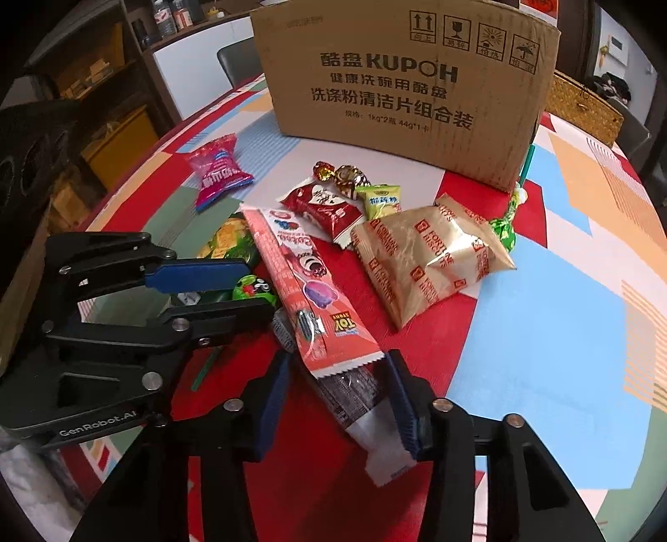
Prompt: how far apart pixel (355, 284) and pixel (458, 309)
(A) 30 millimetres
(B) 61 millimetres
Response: B

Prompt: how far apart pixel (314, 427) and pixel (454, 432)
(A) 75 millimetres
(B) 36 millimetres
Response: A

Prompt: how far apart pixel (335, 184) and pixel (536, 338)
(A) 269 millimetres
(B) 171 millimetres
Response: B

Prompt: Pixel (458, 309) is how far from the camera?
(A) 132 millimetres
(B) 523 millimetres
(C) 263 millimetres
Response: A

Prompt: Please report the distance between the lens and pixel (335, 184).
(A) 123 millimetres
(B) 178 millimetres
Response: B

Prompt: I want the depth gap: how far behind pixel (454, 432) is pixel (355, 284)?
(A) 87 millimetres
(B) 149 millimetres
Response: A

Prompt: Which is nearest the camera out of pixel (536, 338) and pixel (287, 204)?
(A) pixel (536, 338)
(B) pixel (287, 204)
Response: A

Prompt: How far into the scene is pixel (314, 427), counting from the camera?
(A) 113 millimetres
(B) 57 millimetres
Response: A

